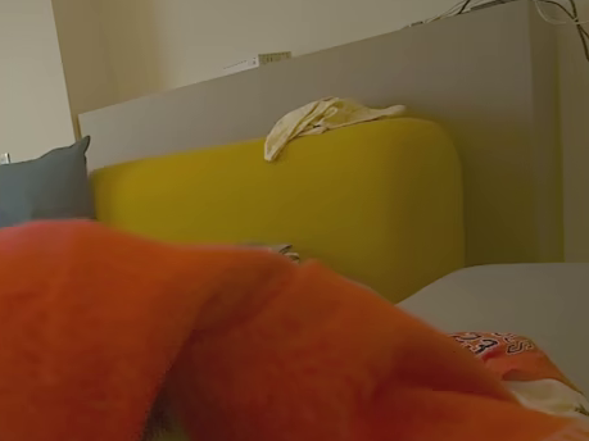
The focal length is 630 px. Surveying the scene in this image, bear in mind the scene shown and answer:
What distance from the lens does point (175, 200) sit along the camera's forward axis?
5.531 ft

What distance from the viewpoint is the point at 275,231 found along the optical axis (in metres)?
1.526

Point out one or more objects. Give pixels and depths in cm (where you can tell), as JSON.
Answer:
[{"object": "yellow sofa", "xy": [298, 195], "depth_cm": 151.5}, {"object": "red garment", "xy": [54, 357]}]

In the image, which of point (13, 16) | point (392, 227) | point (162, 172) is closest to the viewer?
point (392, 227)

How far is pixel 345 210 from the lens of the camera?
146.1cm

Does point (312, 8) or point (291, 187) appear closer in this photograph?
point (291, 187)

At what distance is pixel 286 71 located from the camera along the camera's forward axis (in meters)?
1.742

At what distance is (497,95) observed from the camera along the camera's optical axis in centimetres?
157.0

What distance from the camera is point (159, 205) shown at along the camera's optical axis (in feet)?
5.623

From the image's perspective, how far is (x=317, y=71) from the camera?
170.6cm

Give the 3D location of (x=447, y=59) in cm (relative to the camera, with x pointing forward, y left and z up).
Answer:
(158.8, -32.4, 35.8)

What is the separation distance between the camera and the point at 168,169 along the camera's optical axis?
1.711 metres

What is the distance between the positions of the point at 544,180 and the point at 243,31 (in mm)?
991

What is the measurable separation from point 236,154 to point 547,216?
2.348ft

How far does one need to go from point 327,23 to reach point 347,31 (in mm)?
64

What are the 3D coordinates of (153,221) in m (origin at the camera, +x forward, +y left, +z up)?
(1.709, 0.378, 0.001)

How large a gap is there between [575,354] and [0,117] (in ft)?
7.463
